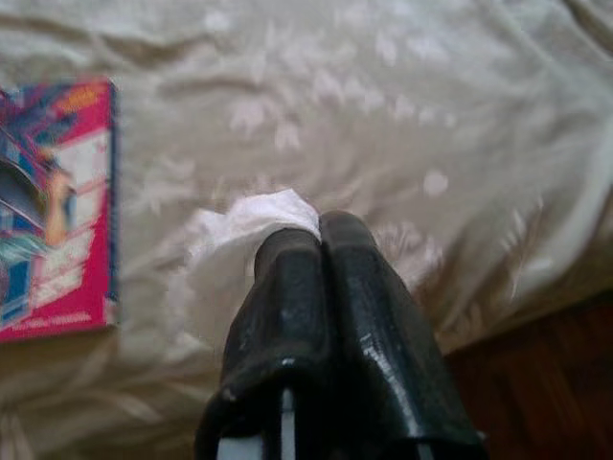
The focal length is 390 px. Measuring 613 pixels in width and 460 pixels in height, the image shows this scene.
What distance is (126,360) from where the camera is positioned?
271 mm

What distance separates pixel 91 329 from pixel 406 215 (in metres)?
0.24

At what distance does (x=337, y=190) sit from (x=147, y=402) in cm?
21.4

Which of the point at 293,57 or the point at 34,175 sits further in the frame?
the point at 293,57

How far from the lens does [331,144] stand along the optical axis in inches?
12.67

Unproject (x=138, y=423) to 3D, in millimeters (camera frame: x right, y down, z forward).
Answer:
(-125, 146, 289)

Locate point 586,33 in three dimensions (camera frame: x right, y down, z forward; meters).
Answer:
(0.274, -0.190, 0.374)

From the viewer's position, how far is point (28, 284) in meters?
0.26

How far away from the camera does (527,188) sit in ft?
1.07

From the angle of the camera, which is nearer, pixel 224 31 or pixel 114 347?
pixel 114 347

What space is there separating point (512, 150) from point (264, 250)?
0.32 meters

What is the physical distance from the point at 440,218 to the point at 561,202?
0.367 feet

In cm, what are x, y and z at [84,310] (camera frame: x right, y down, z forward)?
(-14.6, 5.5, 25.5)

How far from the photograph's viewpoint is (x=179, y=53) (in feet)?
1.12

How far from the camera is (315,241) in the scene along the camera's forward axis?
81 millimetres

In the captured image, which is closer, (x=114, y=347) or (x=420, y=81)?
(x=114, y=347)

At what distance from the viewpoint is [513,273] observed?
0.32 m

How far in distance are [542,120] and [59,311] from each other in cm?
41.2

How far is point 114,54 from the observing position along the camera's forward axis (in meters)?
0.33

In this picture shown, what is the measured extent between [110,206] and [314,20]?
0.25 meters

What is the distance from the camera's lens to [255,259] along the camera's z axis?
0.285 ft
